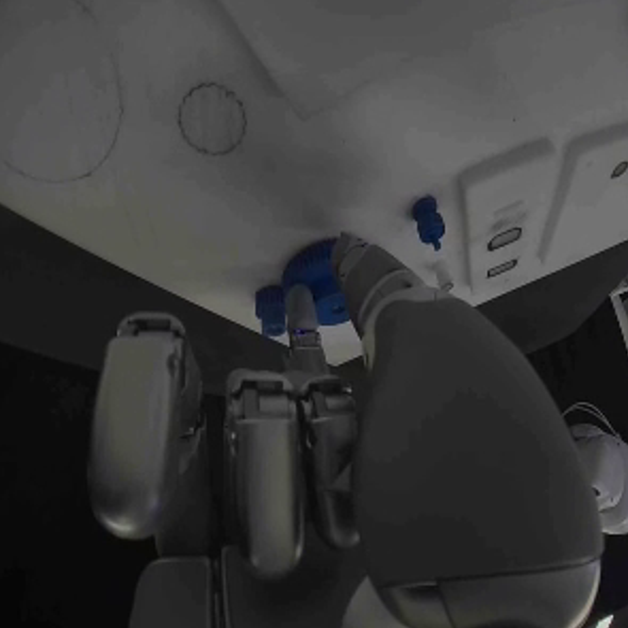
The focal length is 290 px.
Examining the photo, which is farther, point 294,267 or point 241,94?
point 294,267

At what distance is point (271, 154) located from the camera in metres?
0.104

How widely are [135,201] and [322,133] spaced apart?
7.9cm

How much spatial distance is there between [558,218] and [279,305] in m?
0.185

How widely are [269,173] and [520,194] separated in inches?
4.96

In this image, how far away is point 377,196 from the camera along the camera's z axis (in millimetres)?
129

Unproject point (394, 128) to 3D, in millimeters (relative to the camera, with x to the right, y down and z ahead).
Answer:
(29, -58, 100)

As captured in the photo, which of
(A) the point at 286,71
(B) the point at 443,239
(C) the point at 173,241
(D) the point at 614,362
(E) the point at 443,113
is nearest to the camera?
(A) the point at 286,71

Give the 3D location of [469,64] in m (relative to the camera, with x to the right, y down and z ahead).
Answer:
(0.050, -0.072, 0.077)

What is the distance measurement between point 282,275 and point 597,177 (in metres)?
0.195

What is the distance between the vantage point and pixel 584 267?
0.221 meters

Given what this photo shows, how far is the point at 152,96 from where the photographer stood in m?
0.076

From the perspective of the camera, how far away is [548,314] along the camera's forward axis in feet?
1.095

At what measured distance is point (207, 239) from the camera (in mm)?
133

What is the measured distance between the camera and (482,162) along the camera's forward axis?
0.113 meters

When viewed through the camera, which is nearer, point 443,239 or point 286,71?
point 286,71

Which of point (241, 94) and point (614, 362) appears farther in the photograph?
point (614, 362)

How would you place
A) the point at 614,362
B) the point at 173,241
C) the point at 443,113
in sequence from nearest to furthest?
the point at 443,113, the point at 173,241, the point at 614,362

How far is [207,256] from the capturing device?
0.469ft

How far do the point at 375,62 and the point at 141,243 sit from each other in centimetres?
11.7

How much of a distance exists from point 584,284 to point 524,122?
308 mm

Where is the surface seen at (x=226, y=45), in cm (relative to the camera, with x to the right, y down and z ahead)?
(-2.8, -6.2, 7.0)

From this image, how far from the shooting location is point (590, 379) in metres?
0.924
